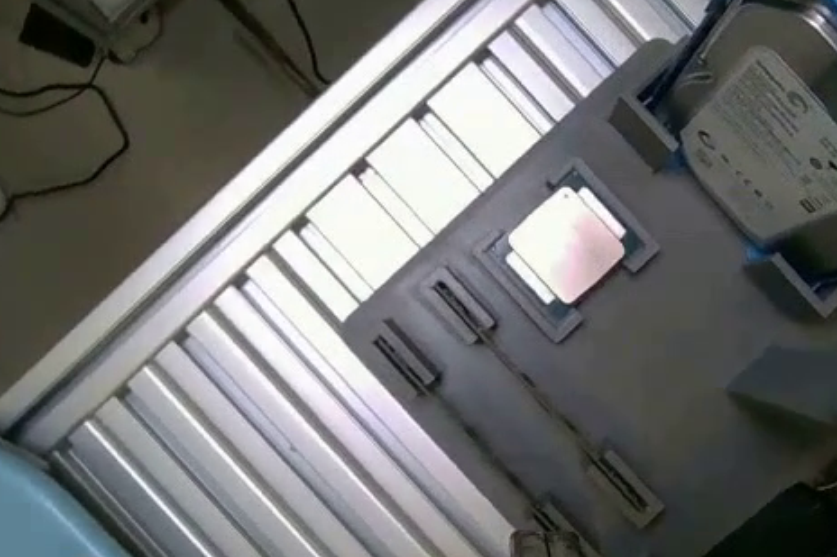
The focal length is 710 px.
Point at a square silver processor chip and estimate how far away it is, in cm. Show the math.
Location: (561, 240)
Edges: (533, 210), (601, 278)
Size in the image = sqrt((601 - 533)**2 + (278 - 210)**2) = 96 px
Physical size ~ 4.3 cm
Distance = focal length * physical size / size in the image = 710 * 4.3 / 96 = 31.8 cm
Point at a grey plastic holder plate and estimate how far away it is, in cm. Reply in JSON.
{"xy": [650, 352], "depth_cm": 33.1}
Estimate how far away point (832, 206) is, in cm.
24.5
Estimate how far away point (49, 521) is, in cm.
30.5
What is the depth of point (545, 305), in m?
0.324
